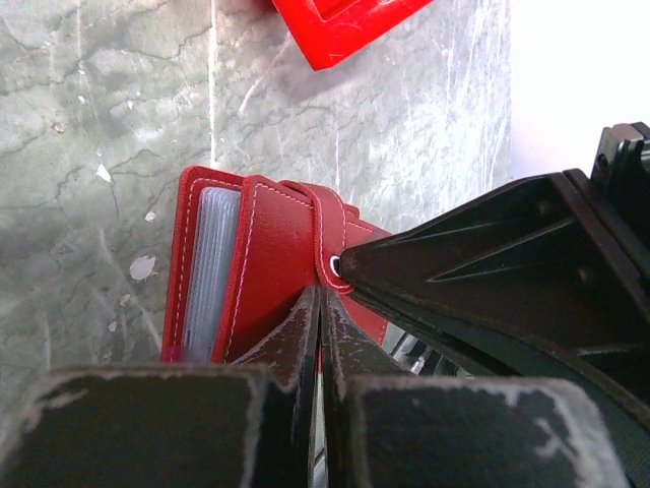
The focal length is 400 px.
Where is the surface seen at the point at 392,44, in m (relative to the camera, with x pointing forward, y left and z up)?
(0.231, -0.040, 0.118)

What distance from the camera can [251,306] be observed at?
126 mm

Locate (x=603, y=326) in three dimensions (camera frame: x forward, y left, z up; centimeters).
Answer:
(10.3, -7.3, -2.1)

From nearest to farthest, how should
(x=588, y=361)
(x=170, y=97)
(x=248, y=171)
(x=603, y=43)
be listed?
(x=588, y=361)
(x=170, y=97)
(x=248, y=171)
(x=603, y=43)

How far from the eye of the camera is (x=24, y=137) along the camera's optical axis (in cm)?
9.2

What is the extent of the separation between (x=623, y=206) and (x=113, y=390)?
137mm

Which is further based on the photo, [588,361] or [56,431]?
[588,361]

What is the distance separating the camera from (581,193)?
0.120 meters

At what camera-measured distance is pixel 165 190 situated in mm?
122

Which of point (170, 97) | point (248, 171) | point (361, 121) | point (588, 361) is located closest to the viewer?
point (588, 361)

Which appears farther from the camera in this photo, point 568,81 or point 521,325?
point 568,81

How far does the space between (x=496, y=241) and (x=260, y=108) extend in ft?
0.323

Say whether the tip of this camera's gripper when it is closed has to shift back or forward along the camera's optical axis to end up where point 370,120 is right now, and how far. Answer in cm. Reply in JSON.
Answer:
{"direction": "forward", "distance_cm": 6.9}

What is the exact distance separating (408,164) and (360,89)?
0.240ft

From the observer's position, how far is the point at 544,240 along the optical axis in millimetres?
118

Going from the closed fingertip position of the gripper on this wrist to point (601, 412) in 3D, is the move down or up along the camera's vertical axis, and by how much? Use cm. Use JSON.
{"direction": "down", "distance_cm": 1.8}

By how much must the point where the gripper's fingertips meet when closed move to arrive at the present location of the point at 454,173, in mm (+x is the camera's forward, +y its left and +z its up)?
(191, -111, 81)

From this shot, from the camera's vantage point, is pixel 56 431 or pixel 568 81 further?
pixel 568 81

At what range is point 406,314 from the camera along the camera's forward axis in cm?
13.4

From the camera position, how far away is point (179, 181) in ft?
0.412

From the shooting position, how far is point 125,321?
115 mm

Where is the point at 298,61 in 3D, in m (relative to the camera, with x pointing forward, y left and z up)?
(0.166, 0.011, 0.078)

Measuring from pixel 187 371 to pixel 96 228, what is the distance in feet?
0.291

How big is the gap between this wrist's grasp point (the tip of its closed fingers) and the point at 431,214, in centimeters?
18.0

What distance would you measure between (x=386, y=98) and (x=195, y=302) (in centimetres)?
16.7

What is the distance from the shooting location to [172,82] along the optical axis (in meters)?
0.121

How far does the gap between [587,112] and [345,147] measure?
0.445 m
